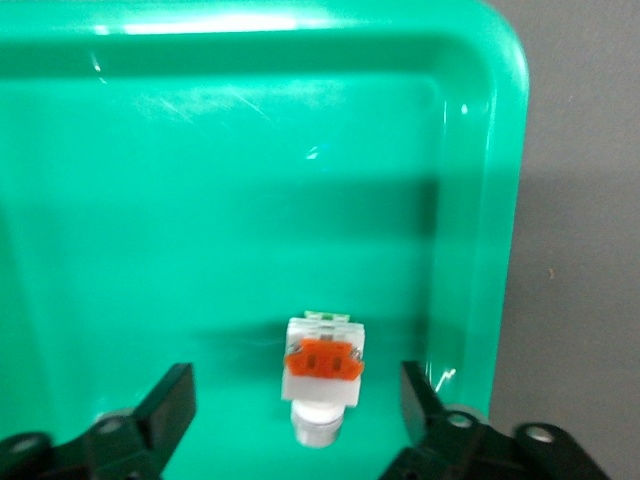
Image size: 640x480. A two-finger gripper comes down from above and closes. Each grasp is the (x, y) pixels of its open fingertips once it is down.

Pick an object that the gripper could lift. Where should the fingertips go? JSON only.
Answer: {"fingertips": [[265, 367], [376, 376]]}

